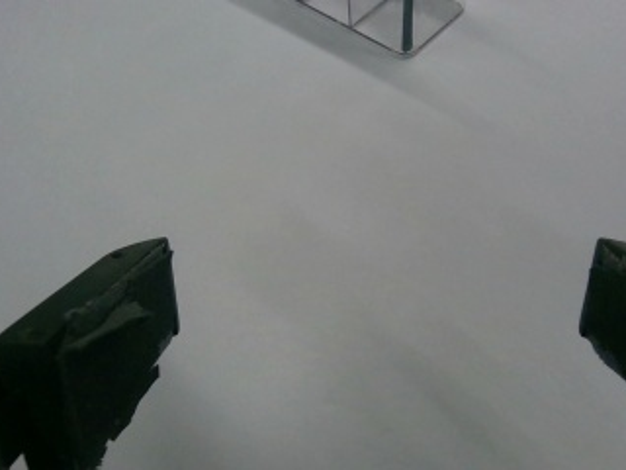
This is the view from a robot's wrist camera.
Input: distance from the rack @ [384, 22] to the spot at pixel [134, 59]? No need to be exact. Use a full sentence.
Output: The distance from the rack @ [384, 22] to the spot at pixel [134, 59] is 152 millimeters.
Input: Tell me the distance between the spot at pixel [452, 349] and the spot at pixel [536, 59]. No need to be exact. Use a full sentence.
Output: The segment joining the spot at pixel [452, 349] and the spot at pixel [536, 59] has a length of 169 millimeters.
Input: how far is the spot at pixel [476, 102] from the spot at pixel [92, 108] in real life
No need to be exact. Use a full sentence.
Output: The distance from the spot at pixel [92, 108] to the spot at pixel [476, 102] is 212 millimeters.
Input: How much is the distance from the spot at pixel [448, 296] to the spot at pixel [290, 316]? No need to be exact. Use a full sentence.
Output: The real-world distance between the spot at pixel [448, 296] and the spot at pixel [290, 316] is approximately 66 millimeters.
